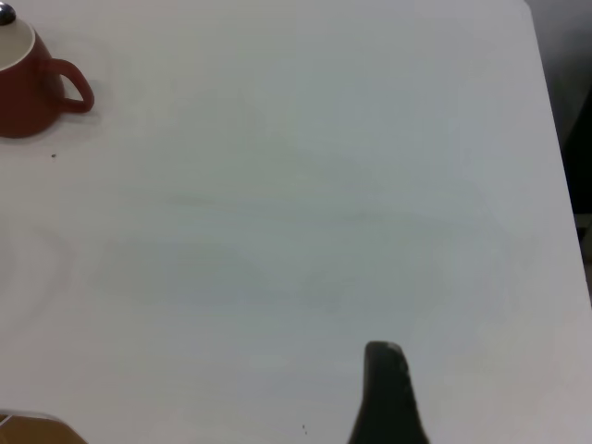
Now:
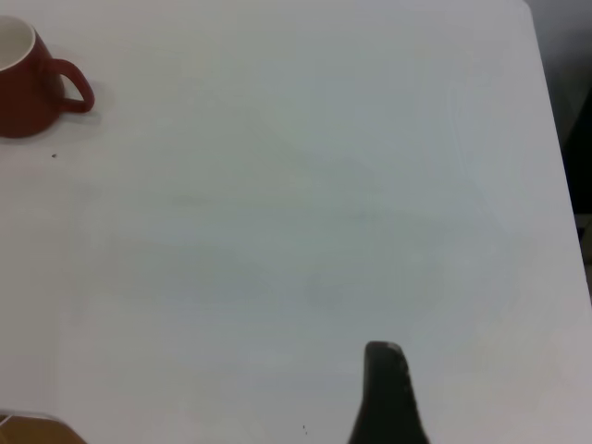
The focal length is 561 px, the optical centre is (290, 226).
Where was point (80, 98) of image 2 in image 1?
[80, 98]
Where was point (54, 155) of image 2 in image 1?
[53, 155]
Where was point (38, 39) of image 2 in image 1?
[38, 39]
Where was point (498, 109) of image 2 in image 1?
[497, 110]
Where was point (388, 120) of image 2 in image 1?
[388, 121]
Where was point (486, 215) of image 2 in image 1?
[486, 215]
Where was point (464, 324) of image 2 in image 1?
[464, 324]
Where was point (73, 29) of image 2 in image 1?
[73, 29]
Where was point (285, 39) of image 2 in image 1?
[285, 39]
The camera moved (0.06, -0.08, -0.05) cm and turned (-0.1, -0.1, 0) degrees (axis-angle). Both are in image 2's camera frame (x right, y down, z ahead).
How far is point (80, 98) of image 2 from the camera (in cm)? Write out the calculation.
Match in image 1: (80, 98)
Lens distortion: small
With the camera's turn undone = (80, 98) rotated by (0.1, 0.1, 0) degrees = (81, 97)
Shift in x = 81 - 80 = 1 px, too small to triangulate
Estimated depth ≈ 57.0 cm
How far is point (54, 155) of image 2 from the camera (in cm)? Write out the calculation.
Match in image 1: (53, 155)
Lens distortion: small
With the camera's turn undone = (53, 155) rotated by (0.1, 0.1, 0) degrees = (54, 154)
Shift in y = 154 - 155 = -1 px, too small to triangulate
Estimated depth ≈ 54.7 cm
